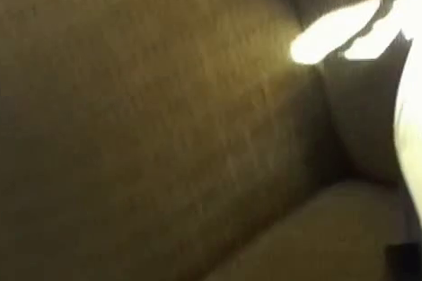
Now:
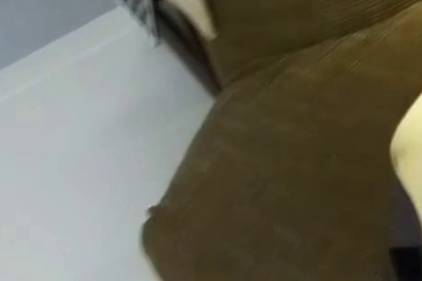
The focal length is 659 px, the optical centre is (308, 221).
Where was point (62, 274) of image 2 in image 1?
out of view
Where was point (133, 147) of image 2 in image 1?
out of view
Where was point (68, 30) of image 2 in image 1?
out of view
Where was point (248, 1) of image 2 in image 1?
out of view
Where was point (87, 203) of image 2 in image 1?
out of view
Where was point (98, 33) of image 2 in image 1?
out of view
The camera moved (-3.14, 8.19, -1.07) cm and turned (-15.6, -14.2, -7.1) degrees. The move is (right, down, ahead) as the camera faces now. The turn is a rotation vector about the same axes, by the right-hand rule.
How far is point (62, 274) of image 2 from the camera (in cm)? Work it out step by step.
Same point in image 1: out of view, so can't triangulate
Depth by eye ≈ 141.3 cm
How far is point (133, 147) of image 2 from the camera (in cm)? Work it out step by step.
Same point in image 1: out of view, so can't triangulate
Depth by eye ≈ 159.2 cm
